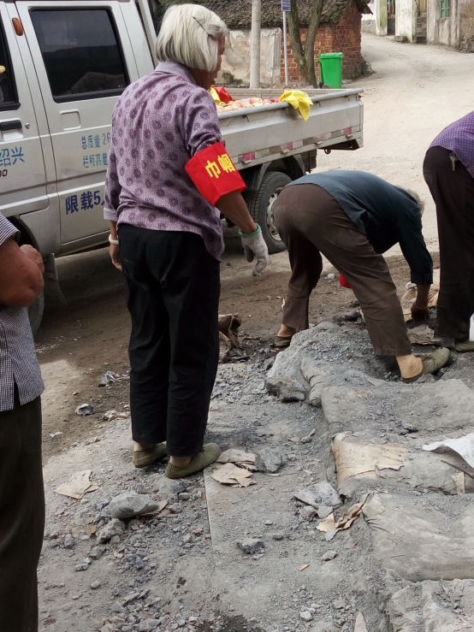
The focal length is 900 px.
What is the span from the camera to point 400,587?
2802 mm

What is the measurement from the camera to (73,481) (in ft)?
13.5

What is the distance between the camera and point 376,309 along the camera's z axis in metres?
4.47

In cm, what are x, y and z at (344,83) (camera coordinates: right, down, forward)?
(270, -580, 2293)

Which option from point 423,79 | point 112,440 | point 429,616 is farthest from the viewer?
point 423,79

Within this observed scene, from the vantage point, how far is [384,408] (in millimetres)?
4162

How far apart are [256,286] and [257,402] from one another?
97.4 inches

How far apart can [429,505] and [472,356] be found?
1.59m

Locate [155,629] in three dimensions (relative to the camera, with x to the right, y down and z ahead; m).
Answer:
(-0.28, 1.06, 3.02)

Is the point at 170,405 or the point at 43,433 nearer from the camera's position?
the point at 170,405

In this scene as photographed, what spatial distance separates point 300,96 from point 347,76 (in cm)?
1705

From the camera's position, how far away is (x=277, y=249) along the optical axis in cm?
787

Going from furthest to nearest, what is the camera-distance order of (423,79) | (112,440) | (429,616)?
(423,79) > (112,440) > (429,616)

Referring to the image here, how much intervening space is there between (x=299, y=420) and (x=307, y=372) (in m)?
0.36

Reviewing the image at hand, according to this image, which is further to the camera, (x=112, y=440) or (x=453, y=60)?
(x=453, y=60)

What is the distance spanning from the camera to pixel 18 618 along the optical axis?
2.68m

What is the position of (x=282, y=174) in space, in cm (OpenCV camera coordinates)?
(38, -117, 758)

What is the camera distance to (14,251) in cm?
239

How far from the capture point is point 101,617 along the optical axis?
3134mm

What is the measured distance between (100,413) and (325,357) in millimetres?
1282

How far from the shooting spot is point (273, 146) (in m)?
7.22

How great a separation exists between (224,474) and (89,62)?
3453mm

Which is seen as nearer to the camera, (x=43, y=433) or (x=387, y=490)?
(x=387, y=490)
